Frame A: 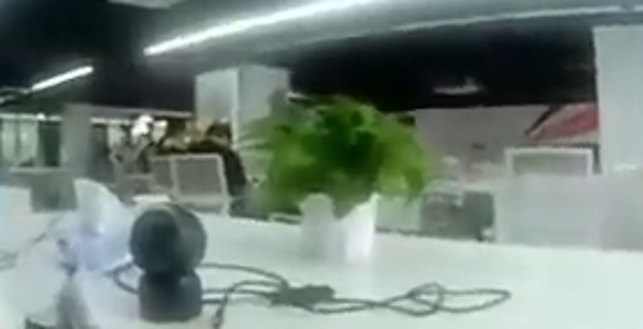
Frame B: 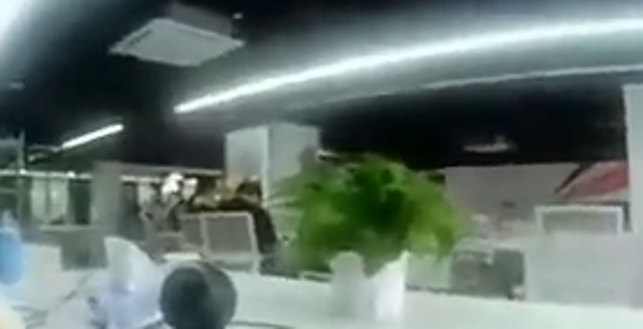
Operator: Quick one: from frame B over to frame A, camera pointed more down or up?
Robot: down
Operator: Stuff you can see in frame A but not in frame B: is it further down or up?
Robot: down
